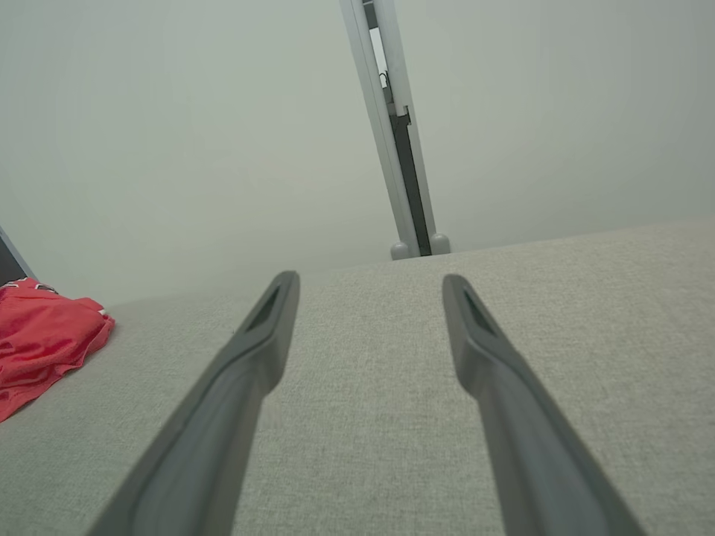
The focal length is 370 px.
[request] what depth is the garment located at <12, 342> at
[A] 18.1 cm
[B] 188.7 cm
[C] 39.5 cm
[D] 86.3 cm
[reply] [C]
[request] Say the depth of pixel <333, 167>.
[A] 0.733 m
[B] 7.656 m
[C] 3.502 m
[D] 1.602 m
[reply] [A]
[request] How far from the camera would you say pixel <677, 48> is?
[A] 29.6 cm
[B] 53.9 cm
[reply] [B]
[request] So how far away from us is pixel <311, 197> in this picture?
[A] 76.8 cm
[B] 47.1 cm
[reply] [A]
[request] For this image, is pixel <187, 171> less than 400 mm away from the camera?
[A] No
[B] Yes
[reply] [A]
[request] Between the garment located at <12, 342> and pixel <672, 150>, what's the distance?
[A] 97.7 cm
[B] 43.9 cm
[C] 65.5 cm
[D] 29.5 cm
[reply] [A]
